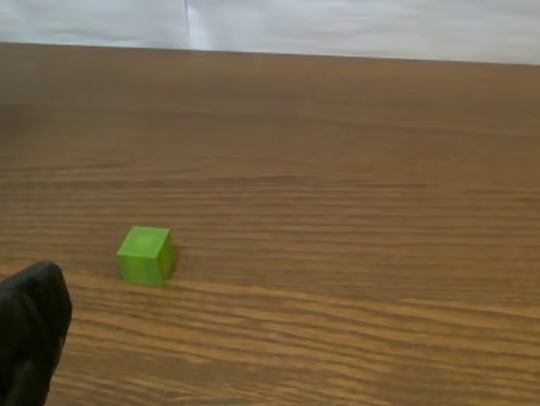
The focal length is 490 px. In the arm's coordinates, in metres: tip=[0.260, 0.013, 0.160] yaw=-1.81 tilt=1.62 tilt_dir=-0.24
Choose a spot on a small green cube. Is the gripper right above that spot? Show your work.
Small green cube: pixel (146, 251)
Going straight down, the gripper lands: below the image
Error right in the image: about -0.112 m
Error up in the image: about 0.152 m
Image right, in the arm's axes = (cos(yaw), sin(yaw)) = (cos(-1.81), sin(-1.81)) = (-0.237, -0.972)
Image up, in the arm's axes = (-sin(yaw), cos(yaw)) = (0.972, -0.237)
Move = error right * image right + error up * image up = -0.112 * (-0.237, -0.972) + 0.152 * (0.972, -0.237) = (0.174, 0.073) m
New position = tip + move = (0.260, 0.013) + (0.174, 0.073) = (0.434, 0.086) m
Length of the move = sqrt(0.174^2 + 0.073^2) = 0.189 m
Lined up (within 0.02 m)? 0.189 >= 0.02, so no
